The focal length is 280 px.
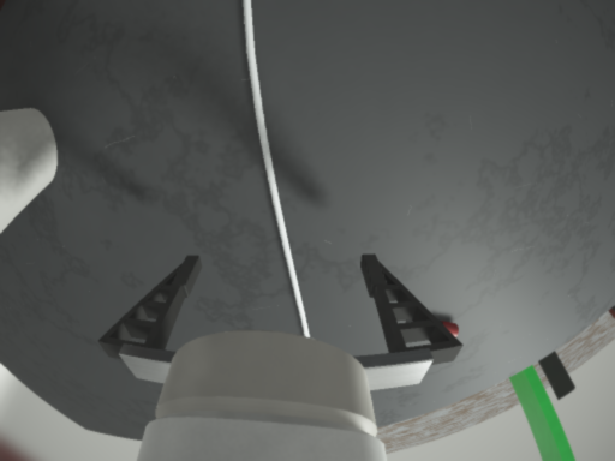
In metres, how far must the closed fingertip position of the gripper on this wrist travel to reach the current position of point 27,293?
0.354

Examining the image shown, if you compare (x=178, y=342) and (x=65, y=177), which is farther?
(x=178, y=342)

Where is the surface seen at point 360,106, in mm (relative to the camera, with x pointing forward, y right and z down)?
(128, 27, -63)

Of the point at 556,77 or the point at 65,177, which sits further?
the point at 65,177

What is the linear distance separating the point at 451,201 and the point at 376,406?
0.285 meters

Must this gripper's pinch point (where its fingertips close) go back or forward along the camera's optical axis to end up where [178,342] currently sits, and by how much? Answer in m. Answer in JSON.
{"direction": "forward", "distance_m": 0.084}

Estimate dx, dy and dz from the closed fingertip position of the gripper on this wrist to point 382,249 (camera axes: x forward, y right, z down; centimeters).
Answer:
(2.6, 6.3, -0.5)

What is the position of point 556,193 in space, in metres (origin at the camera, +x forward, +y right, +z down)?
(0.148, 0.190, -0.028)

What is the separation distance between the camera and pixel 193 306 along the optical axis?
0.202m

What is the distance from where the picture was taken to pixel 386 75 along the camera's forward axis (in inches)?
4.70

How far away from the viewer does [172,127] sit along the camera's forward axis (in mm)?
132

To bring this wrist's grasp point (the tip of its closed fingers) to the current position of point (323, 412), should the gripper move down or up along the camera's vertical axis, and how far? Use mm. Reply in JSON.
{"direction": "down", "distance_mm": 22}

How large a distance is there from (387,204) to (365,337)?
0.406ft

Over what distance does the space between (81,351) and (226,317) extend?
273 millimetres

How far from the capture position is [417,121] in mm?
131

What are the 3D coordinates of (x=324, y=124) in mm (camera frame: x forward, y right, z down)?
(134, 9, -54)

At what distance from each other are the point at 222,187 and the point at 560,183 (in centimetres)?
23.9

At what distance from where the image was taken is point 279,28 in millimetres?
108

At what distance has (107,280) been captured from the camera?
0.192 m

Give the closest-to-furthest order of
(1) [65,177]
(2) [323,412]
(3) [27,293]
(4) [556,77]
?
1. (2) [323,412]
2. (4) [556,77]
3. (1) [65,177]
4. (3) [27,293]

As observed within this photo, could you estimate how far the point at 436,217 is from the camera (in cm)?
16.1

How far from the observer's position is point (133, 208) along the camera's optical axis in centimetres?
15.7

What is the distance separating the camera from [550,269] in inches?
7.33

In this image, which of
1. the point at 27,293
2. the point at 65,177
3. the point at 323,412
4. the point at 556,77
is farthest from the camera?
the point at 27,293

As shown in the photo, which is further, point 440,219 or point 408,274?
point 408,274

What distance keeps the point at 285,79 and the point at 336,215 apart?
0.081 meters

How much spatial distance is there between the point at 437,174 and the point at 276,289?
130 mm
